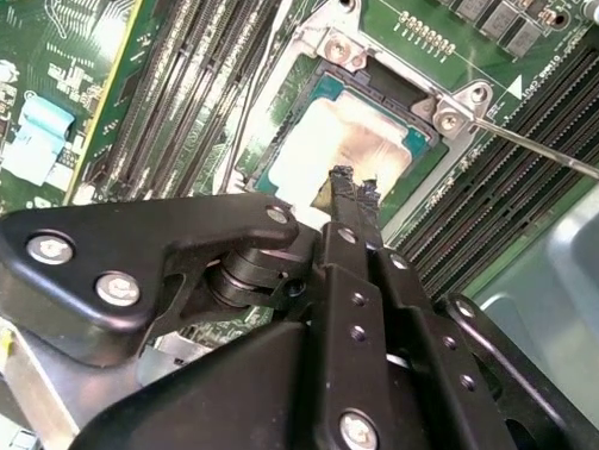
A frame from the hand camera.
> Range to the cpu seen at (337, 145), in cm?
17.1 cm or so.
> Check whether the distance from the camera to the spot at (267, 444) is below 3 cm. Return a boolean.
false
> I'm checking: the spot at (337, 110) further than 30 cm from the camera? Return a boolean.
false
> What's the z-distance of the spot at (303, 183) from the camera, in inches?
About 7.1 in from the camera.
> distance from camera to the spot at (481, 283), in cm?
The spot at (481, 283) sits about 20.9 cm away.
